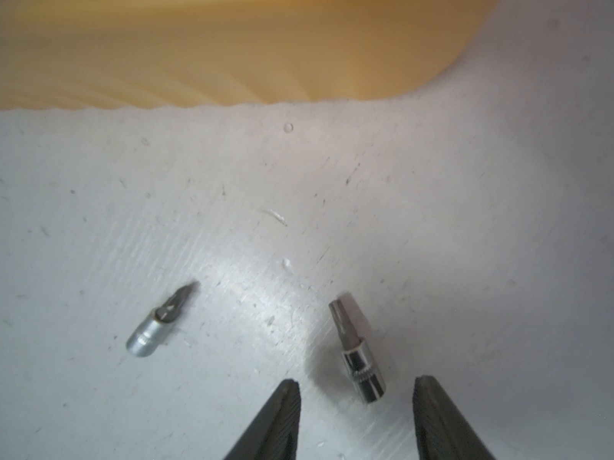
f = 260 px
What distance is point (522, 143) from the camera at, in inches? Tell me briefly.
The camera is 3.4 inches from point (522, 143).
So how far away from us is point (114, 431) in this picture, in inches? Tell me briefly.
It's roughly 5.0 inches from the lens.
Along the viewing direction, how far away is point (62, 271), in inches? Tell me briefly.
Roughly 4.9 inches.
Which has the larger distance to the camera, point (456, 440) or point (254, 260)? Tell me briefly.
Farther: point (254, 260)
